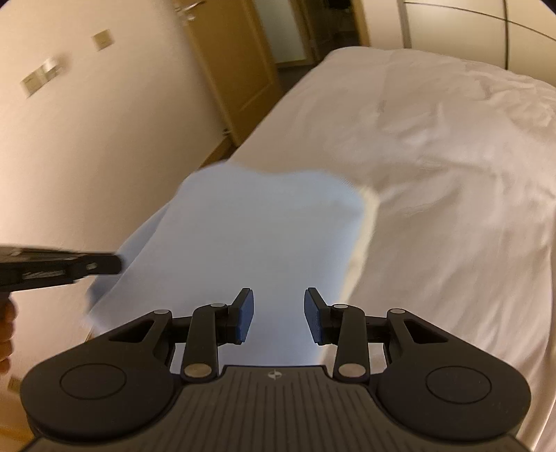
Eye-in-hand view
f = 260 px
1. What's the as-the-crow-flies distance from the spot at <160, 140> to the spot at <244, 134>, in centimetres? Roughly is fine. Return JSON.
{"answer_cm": 70}
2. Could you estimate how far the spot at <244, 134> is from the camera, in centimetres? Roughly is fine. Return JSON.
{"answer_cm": 174}
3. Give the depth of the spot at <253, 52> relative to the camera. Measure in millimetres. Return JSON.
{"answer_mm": 1585}
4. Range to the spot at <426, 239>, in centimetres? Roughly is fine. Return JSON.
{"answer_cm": 28}
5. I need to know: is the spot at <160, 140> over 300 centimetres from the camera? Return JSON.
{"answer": false}
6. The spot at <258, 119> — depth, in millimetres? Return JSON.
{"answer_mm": 1857}
